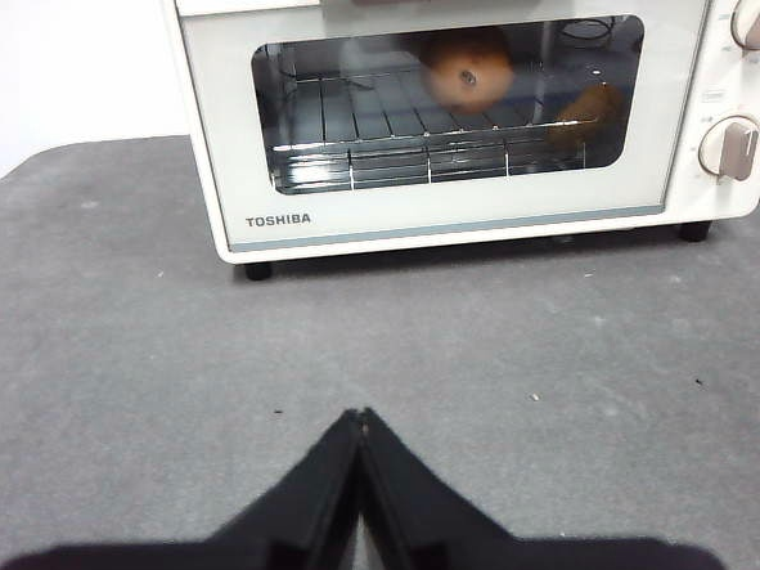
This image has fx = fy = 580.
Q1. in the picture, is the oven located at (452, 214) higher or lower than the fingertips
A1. higher

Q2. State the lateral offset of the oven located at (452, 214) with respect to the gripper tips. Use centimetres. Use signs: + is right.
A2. +6.0

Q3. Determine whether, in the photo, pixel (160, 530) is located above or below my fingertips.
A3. below

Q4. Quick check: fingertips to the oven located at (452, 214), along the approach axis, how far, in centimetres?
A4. 27.6

